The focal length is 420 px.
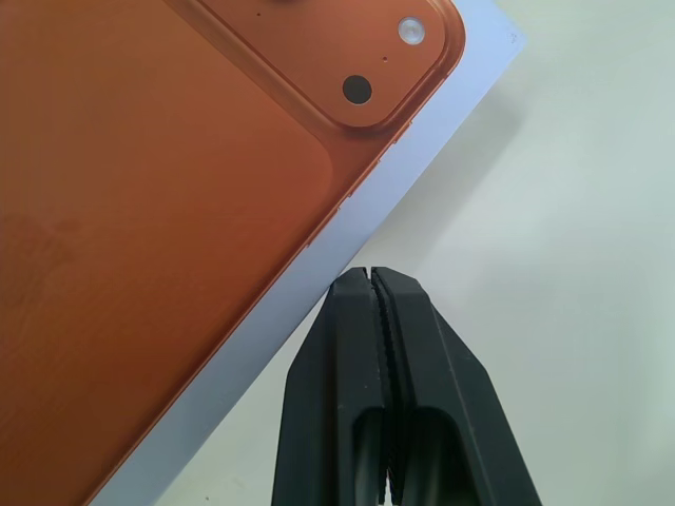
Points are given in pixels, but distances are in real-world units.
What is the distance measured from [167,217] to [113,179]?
0.014m

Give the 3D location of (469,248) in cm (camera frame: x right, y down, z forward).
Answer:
(4.7, -0.2, 14.2)

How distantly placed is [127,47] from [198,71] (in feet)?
0.054

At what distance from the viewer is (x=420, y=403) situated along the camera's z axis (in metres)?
0.058

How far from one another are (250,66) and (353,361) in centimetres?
7.2

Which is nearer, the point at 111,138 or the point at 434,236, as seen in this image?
the point at 111,138

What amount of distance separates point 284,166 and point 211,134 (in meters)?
0.018

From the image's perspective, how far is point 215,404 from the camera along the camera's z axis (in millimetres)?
85

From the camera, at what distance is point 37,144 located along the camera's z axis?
87 millimetres

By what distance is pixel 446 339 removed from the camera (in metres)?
0.071

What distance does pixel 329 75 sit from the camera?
0.320ft

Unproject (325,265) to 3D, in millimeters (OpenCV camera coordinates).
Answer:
(-1, 3, 92)

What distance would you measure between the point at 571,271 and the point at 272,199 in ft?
0.361

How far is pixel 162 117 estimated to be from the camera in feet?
0.306

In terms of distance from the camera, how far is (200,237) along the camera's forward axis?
9.1 cm

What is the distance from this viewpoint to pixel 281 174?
0.314ft

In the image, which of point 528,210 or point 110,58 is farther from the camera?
point 528,210

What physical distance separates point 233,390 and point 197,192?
0.044m

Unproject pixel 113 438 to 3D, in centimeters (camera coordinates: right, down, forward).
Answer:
(-4.4, 3.7, 8.3)

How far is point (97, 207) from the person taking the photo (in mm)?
88

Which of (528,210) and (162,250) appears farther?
(528,210)
